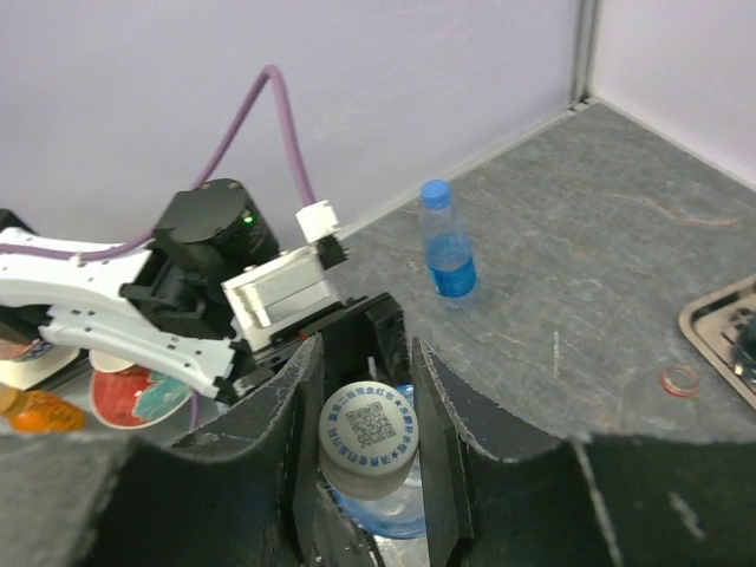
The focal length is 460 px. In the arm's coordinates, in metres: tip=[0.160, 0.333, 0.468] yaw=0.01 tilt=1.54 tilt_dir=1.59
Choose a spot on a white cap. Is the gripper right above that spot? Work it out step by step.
White cap: pixel (369, 436)
Where the gripper would land: (479, 555)
Error right in the picture ≈ 0.005 m (as if seen from straight overhead; perspective puts the point's pixel left of the landing spot)
Error up in the picture ≈ -0.034 m (as if seen from straight overhead; perspective puts the point's pixel above the landing spot)
Picture right, in the arm's axes = (cos(yaw), sin(yaw)) = (cos(0.01), sin(0.01)) = (1.000, 0.010)
Picture up, in the arm's axes = (-sin(yaw), cos(yaw)) = (-0.010, 1.000)
Move = error right * picture right + error up * picture up = 0.005 * (1.000, 0.010) + (-0.034) * (-0.010, 1.000) = (0.005, -0.034) m
Target = tip + move = (0.160, 0.333) + (0.005, -0.034) = (0.165, 0.299) m
Length of the move = sqrt(0.005^2 + (-0.034)^2) = 0.034 m
Lined up (within 0.02 m)? 0.034 >= 0.02, so no
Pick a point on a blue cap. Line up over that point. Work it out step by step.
Blue cap: pixel (434, 194)
Where the gripper would land: (479, 555)
Error right in the picture ≈ 0.014 m (as if seen from straight overhead; perspective puts the point's pixel left of the landing spot)
Error up in the picture ≈ 0.323 m
Picture right, in the arm's axes = (cos(yaw), sin(yaw)) = (cos(0.01), sin(0.01)) = (1.000, 0.010)
Picture up, in the arm's axes = (-sin(yaw), cos(yaw)) = (-0.010, 1.000)
Move = error right * picture right + error up * picture up = 0.014 * (1.000, 0.010) + 0.323 * (-0.010, 1.000) = (0.011, 0.323) m
Target = tip + move = (0.160, 0.333) + (0.011, 0.323) = (0.171, 0.656) m
Length of the move = sqrt(0.011^2 + 0.323^2) = 0.323 m
Lined up to begin with (within 0.02 m)? 0.323 >= 0.02, so no
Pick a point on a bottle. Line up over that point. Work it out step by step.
Bottle: pixel (450, 262)
Where the gripper would land: (479, 555)
Error right in the picture ≈ 0.018 m (as if seen from straight overhead; perspective puts the point's pixel left of the landing spot)
Error up in the picture ≈ 0.309 m
Picture right, in the arm's axes = (cos(yaw), sin(yaw)) = (cos(0.01), sin(0.01)) = (1.000, 0.010)
Picture up, in the arm's axes = (-sin(yaw), cos(yaw)) = (-0.010, 1.000)
Move = error right * picture right + error up * picture up = 0.018 * (1.000, 0.010) + 0.309 * (-0.010, 1.000) = (0.015, 0.309) m
Target = tip + move = (0.160, 0.333) + (0.015, 0.309) = (0.175, 0.642) m
Length of the move = sqrt(0.015^2 + 0.309^2) = 0.309 m
Lined up to begin with (within 0.02 m)? 0.309 >= 0.02, so no
